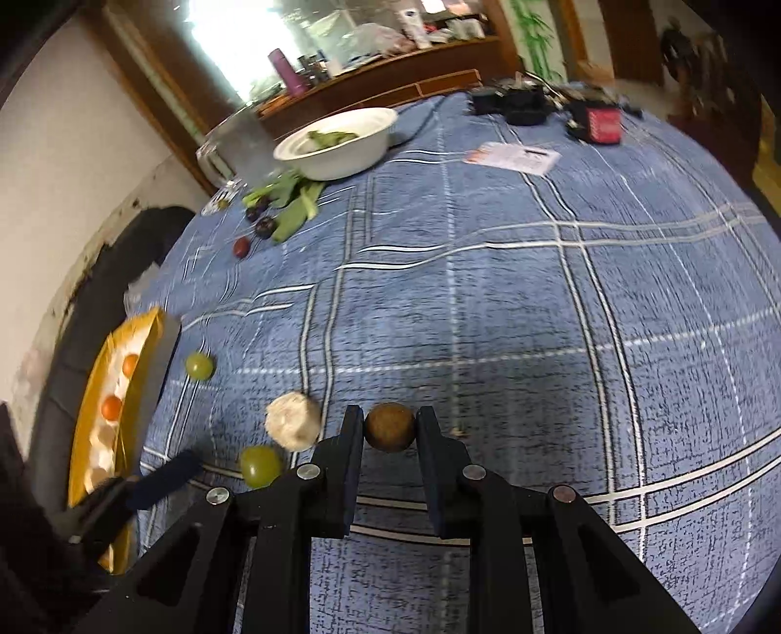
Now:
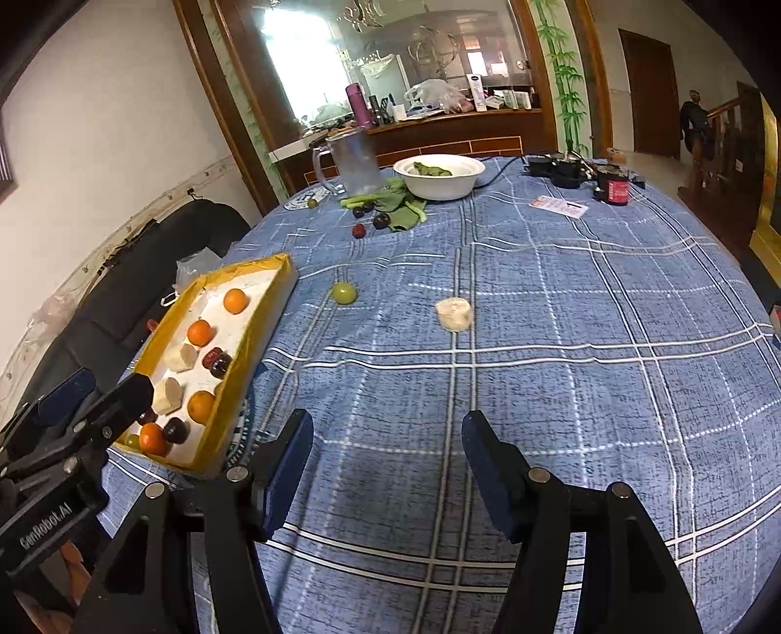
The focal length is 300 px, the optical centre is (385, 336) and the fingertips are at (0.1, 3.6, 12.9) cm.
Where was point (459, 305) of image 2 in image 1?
[291, 412]
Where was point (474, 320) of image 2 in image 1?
[323, 431]
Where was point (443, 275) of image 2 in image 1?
[287, 343]
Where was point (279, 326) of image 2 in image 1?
[156, 410]
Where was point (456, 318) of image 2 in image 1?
[287, 438]
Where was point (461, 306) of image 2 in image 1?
[293, 416]
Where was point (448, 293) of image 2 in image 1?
[293, 377]
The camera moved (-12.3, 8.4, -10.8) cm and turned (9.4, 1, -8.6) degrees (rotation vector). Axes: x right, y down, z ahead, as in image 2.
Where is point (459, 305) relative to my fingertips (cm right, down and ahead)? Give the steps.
Match in image 1: (291, 412)
Lens distortion: small
Without the rotation = (291, 412) rotated by (-9.4, -1, 8.6) degrees = (265, 451)
Shift in x = 265 − 459 = -194 px
Pixels from centre = 265 − 385 = -120 px
Depth = (focal length × move right − pixels from centre × move ahead) ÷ shift = (300 × (-12.3) − (-120) × (-10.8)) ÷ (-194) = (-3690 − 1296) ÷ (-194) = -4986 ÷ (-194) = 25.7 cm
Right of the camera ≈ 6.4 cm
Down from the camera ≈ -2.8 cm
From the fingertips = (right, down, depth) − fingertips = (6.4, -2.8, 25.7) − (0.1, 3.6, 12.9) = (6.3, -6.4, 12.8) cm
Would closing now pinch that exact spot? no
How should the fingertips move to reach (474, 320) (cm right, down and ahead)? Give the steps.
Match in image 1: (323, 431)
Lens distortion: small
Without the rotation = (323, 431) rotated by (-9.4, -1, 8.6) degrees = (295, 477)
Shift in x = 295 − 474 = -179 px
Pixels from centre = 295 − 385 = -90 px
Depth = (focal length × move right − pixels from centre × move ahead) ÷ shift = (300 × (-12.3) − (-90) × (-10.8)) ÷ (-179) = (-3690 − 972) ÷ (-179) = -4662 ÷ (-179) = 26.0 cm
Right of the camera ≈ 7.9 cm
Down from the camera ≈ -1.4 cm
From the fingertips = (right, down, depth) − fingertips = (7.9, -1.4, 26.0) − (0.1, 3.6, 12.9) = (7.8, -5.0, 13.1) cm
Would closing now pinch that exact spot? no
